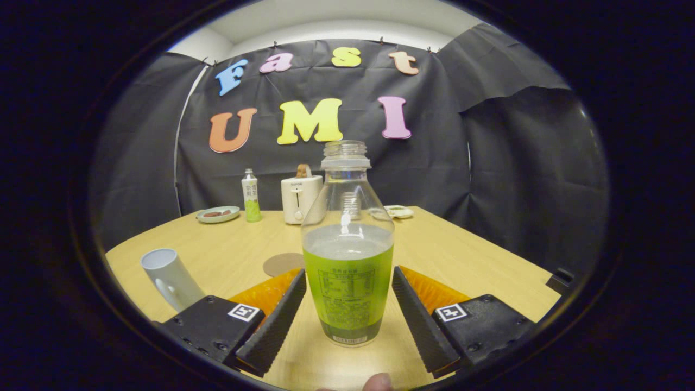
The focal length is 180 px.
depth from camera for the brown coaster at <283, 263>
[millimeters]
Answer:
approx. 312 millimeters
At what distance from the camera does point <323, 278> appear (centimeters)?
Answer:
approx. 10.9 centimeters
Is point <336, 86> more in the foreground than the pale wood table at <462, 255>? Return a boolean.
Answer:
false
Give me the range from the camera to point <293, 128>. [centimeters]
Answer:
approx. 79.0 centimeters
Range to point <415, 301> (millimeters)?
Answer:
approx. 85 millimeters
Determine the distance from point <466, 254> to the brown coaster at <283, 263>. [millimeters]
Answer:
approx. 396 millimeters
